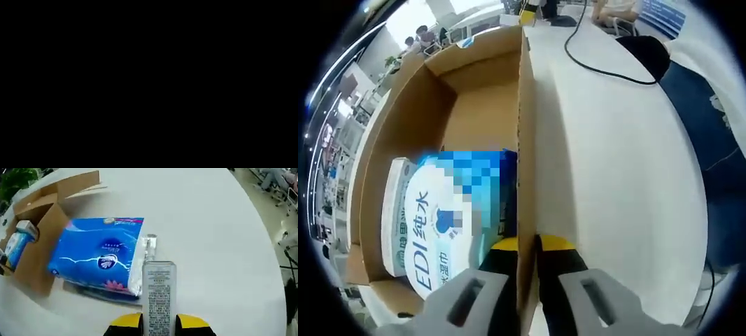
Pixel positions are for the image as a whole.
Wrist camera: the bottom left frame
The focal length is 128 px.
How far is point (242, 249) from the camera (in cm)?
20.4
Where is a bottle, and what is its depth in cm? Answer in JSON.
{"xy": [159, 305], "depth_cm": 9.5}
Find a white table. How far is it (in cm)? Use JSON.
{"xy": [206, 219], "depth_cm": 24.2}
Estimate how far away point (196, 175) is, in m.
0.354
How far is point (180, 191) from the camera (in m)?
0.298
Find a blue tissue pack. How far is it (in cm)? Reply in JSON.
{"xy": [101, 255], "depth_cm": 13.1}
